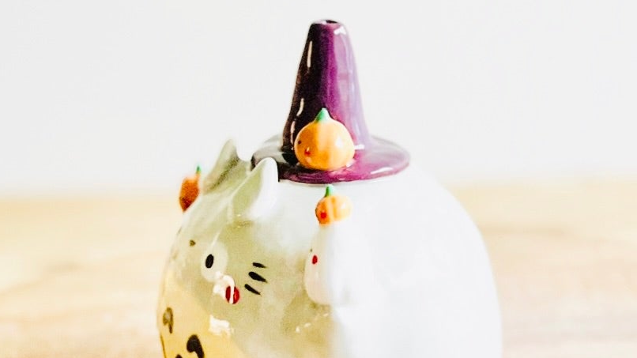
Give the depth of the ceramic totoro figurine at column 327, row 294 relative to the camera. About 46.8 centimeters.
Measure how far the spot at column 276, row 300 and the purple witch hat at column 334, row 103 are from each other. Approximately 5.5 centimeters.
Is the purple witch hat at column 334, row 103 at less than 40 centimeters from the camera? No
